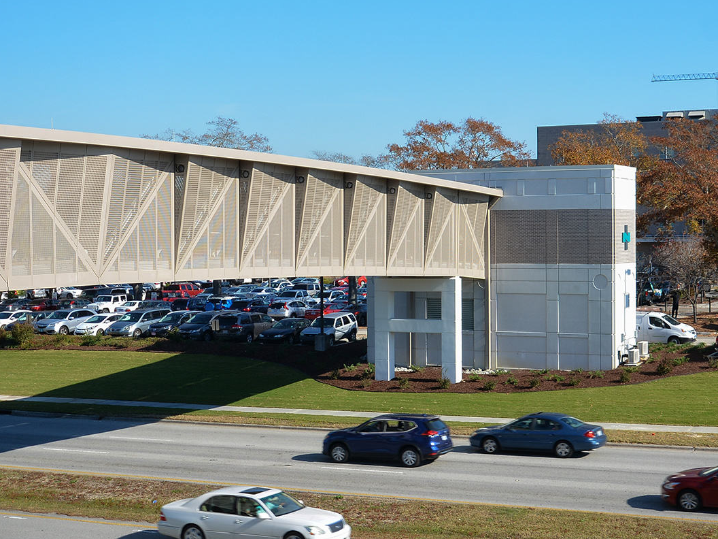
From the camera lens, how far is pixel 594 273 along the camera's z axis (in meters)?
41.8

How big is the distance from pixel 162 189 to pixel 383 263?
12409 millimetres

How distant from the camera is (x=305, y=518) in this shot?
19.4 meters

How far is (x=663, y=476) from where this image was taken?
24.6m

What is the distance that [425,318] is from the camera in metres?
44.9

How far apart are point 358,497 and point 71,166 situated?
10.4 metres

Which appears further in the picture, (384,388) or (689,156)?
(689,156)

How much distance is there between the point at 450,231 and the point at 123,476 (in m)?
18.2

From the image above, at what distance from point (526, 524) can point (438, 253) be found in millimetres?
20709

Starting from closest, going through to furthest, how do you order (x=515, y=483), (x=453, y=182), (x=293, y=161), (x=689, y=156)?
1. (x=515, y=483)
2. (x=293, y=161)
3. (x=453, y=182)
4. (x=689, y=156)

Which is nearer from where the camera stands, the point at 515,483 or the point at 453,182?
the point at 515,483

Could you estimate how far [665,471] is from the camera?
25024 millimetres

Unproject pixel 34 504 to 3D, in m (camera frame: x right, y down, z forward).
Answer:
(-7.88, 5.75, 25.17)

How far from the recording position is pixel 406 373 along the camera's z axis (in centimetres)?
4371

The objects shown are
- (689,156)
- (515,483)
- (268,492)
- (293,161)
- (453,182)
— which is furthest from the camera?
(689,156)

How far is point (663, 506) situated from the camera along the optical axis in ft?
69.7

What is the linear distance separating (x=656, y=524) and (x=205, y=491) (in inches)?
451

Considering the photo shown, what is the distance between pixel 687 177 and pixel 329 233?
38.1 metres

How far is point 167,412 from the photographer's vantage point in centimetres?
3932

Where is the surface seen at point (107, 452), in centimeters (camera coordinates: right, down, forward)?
(-766, 564, 3129)

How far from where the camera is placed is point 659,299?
75088 millimetres

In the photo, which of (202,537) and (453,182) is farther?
(453,182)

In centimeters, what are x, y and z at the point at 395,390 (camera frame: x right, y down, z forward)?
(157, 504, 4037)
